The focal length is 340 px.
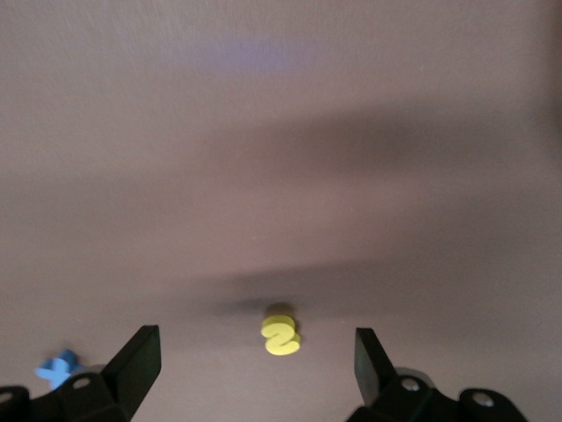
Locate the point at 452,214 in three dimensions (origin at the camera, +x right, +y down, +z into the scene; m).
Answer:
(0.089, 0.001, 0.178)

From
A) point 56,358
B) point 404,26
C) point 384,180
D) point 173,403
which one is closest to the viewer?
point 404,26

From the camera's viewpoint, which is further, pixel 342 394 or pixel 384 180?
pixel 342 394

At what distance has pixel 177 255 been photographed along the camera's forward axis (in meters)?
0.192

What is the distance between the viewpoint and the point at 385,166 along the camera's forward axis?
170mm

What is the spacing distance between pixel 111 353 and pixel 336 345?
146 mm

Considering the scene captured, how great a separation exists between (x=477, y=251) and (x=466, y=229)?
0.016 meters

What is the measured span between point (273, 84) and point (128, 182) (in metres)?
0.090

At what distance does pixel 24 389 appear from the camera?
115 millimetres

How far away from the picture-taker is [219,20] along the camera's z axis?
0.484ft

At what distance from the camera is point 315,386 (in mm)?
226

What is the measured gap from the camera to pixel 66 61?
15.6 cm

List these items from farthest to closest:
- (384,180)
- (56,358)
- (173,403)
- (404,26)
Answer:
1. (173,403)
2. (56,358)
3. (384,180)
4. (404,26)

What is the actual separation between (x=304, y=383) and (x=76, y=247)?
165 millimetres

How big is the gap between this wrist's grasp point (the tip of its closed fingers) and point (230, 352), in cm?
6.5

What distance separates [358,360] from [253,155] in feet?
0.346

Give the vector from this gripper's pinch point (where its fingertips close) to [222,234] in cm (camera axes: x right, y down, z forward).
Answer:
(-2.2, -4.8, 2.2)

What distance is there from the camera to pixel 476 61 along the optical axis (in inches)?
5.93

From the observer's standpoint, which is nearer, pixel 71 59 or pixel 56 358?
pixel 71 59

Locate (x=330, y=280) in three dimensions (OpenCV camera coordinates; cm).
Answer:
(2.7, 3.9, 19.5)

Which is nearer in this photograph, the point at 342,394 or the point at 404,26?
the point at 404,26

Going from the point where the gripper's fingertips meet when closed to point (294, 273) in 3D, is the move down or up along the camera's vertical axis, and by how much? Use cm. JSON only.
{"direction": "up", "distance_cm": 2.5}

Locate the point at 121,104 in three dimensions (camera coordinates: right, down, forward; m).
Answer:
(-0.078, -0.052, 0.162)

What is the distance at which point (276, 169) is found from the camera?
6.76 inches

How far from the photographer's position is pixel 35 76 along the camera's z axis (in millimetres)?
159

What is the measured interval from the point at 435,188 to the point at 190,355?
7.05 inches

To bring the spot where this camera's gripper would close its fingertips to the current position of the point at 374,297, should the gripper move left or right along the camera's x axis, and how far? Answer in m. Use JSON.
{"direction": "right", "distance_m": 0.064}
